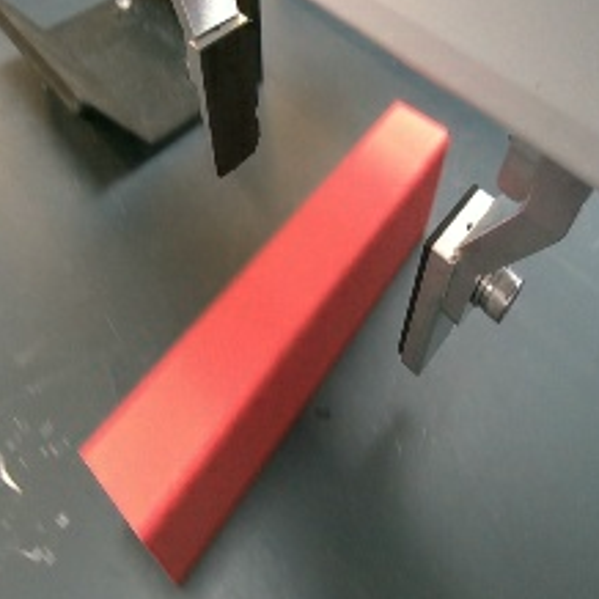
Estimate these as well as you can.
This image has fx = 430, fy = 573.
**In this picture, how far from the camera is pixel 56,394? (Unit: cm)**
Around 15.8 cm.

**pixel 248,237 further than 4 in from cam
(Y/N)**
Y.

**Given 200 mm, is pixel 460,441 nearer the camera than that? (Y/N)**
Y.

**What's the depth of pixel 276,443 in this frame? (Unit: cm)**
Around 14.7 cm.

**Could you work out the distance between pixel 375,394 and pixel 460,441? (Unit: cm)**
Around 3.2 cm.

